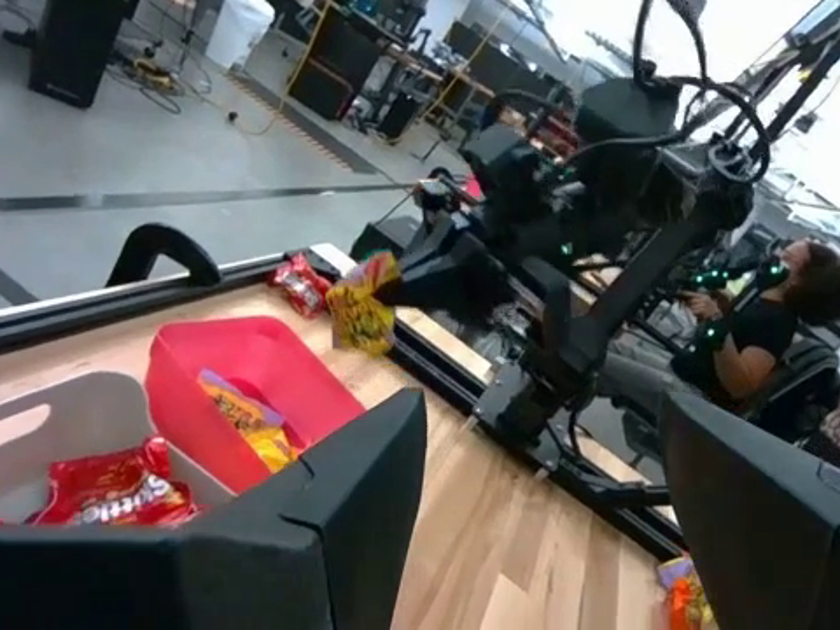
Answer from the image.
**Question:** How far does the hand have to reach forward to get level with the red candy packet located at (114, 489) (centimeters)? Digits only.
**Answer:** 18.3

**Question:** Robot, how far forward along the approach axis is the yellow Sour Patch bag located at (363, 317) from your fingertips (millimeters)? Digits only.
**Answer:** 262

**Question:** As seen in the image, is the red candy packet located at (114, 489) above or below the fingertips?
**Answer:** below

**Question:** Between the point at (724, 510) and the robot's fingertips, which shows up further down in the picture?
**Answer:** the point at (724, 510)

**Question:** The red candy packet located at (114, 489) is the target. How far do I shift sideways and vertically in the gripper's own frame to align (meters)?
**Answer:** 0.239 left; 0.154 down

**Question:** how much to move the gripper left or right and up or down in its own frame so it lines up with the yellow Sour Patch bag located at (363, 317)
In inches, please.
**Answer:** 4.0 left; 2.9 down

